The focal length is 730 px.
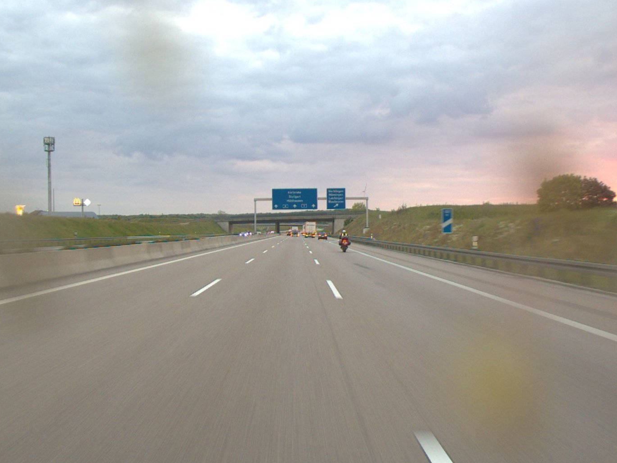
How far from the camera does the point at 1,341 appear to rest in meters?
9.81

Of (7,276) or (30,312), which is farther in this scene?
(7,276)

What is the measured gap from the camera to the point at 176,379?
7.50 meters

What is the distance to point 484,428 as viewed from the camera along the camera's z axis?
18.8 ft

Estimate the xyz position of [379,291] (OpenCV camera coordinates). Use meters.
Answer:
(1.82, 1.48, 18.72)

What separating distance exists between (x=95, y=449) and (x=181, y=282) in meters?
16.2

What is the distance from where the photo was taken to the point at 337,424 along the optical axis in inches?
228

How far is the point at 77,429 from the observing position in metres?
5.59

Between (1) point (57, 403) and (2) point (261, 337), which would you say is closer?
(1) point (57, 403)

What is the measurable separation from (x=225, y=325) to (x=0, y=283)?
8.62 meters

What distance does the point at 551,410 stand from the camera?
6370 millimetres

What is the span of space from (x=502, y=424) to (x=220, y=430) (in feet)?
7.39

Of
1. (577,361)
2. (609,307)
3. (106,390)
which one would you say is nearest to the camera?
(106,390)

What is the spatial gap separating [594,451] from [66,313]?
10133mm

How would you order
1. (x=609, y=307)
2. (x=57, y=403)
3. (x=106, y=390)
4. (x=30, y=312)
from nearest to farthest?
(x=57, y=403), (x=106, y=390), (x=30, y=312), (x=609, y=307)

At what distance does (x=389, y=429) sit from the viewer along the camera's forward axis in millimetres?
5697

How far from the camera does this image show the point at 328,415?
6.04m

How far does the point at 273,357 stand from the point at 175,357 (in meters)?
1.19

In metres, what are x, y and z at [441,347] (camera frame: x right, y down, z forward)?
(1.80, 1.48, 9.79)

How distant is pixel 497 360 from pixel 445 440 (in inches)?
143

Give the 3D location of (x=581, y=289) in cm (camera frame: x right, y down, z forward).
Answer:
(750, 153, 1997)

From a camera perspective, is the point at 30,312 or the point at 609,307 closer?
the point at 30,312

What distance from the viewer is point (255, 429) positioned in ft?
18.8
